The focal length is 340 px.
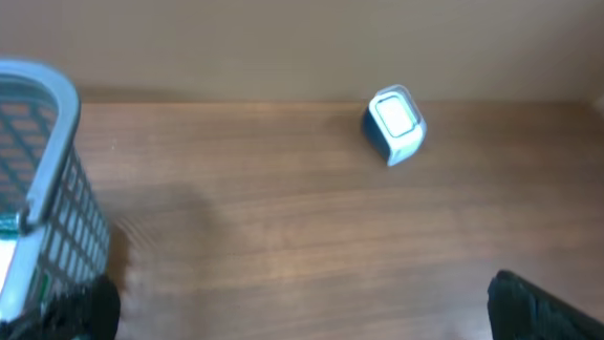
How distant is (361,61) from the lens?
680 mm

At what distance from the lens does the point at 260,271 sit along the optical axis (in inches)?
20.91

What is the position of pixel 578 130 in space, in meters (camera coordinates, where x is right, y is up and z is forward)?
(0.704, 0.100, 0.839)

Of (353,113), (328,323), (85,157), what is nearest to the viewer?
(328,323)

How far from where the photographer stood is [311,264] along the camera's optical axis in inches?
21.59

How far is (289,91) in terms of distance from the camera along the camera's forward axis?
0.727 metres

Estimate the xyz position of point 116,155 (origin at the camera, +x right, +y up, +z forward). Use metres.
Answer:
(-0.327, 0.025, 0.609)

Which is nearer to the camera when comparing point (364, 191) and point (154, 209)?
point (154, 209)

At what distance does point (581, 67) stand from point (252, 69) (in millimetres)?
785

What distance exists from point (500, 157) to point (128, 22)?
2.536 ft

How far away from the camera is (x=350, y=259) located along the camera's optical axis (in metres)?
0.562

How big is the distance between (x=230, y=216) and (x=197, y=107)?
10.06 inches

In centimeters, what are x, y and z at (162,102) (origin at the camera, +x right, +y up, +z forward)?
(-28.1, 13.6, 69.1)

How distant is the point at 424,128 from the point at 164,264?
529mm

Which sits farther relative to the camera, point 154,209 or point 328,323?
point 154,209

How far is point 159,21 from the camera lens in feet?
1.801

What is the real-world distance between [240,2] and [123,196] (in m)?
0.368

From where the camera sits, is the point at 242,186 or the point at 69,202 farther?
the point at 242,186

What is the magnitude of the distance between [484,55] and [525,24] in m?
0.088

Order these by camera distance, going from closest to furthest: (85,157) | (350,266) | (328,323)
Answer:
(328,323)
(350,266)
(85,157)

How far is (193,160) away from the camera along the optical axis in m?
0.626

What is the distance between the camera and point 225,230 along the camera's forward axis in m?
0.561

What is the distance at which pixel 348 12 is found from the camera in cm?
58.1
